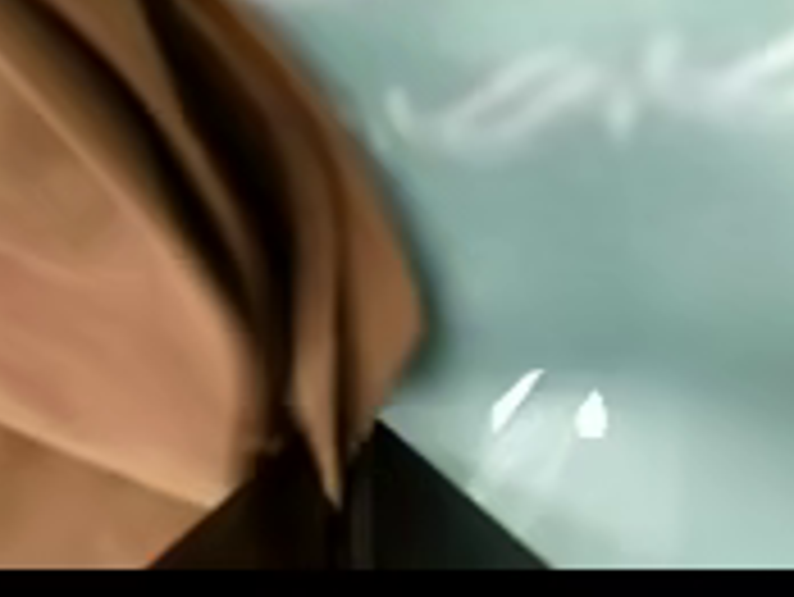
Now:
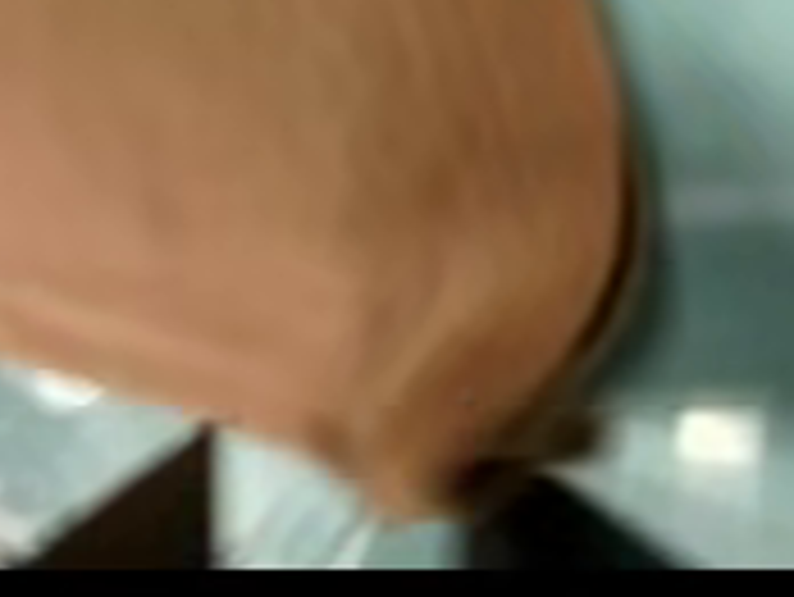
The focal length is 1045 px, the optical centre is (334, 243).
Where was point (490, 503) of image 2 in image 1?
on the gripper
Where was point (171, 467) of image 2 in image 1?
on the gripper
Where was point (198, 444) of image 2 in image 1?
on the gripper
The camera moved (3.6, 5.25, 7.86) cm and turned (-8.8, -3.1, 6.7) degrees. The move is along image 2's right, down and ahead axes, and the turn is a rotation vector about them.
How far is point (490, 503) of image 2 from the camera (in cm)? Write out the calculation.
In image 1: it moves with the camera, so can't triangulate
Estimated depth ≈ 16.1 cm
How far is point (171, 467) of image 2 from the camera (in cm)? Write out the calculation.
In image 1: it moves with the camera, so can't triangulate
Estimated depth ≈ 16.6 cm
